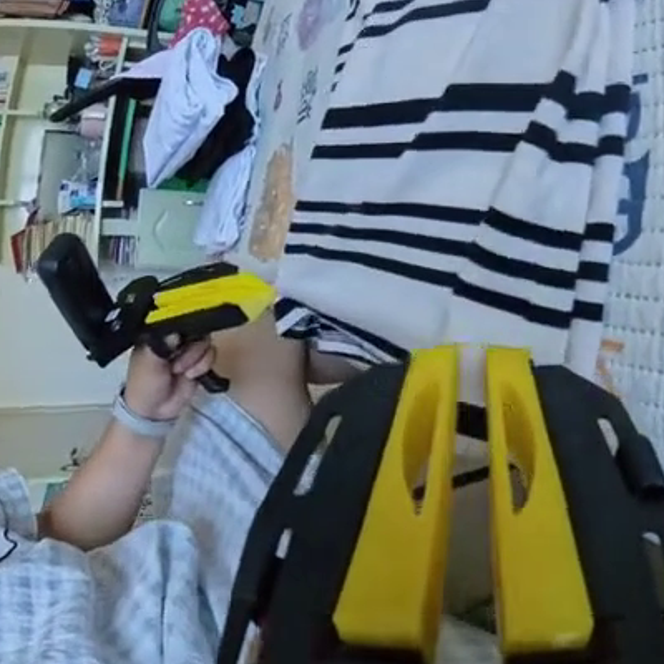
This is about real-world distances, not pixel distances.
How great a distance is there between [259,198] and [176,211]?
201.0cm

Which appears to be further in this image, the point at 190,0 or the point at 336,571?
the point at 190,0

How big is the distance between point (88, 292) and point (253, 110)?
0.621 meters

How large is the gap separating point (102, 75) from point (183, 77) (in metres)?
2.250

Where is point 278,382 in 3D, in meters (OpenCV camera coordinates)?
(-0.080, 0.072, 0.681)

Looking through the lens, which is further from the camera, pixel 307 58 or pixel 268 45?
pixel 268 45

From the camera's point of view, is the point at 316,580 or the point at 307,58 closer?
the point at 316,580

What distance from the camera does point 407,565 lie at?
6.6 centimetres

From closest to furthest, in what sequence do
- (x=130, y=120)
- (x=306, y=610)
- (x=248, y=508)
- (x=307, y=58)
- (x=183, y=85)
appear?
(x=306, y=610) → (x=248, y=508) → (x=307, y=58) → (x=183, y=85) → (x=130, y=120)

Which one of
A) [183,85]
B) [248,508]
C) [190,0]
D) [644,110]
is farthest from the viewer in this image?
[190,0]

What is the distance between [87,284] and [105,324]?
3.9cm

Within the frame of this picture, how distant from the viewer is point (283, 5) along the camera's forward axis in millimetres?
811

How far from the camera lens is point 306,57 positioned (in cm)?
62.4

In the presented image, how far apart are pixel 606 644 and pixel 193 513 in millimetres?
563

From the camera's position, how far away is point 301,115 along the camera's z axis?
24.38 inches

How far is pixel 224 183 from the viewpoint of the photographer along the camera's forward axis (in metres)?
0.947

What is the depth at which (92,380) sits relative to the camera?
10.467ft

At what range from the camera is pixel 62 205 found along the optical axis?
2.622 m

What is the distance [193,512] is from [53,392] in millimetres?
3122

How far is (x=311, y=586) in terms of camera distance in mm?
66

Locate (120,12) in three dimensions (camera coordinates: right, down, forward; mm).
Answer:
(-1303, -1759, 2225)

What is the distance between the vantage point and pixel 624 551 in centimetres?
5.7

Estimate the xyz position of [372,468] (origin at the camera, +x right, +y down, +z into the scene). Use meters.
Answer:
(0.007, 0.025, 0.084)
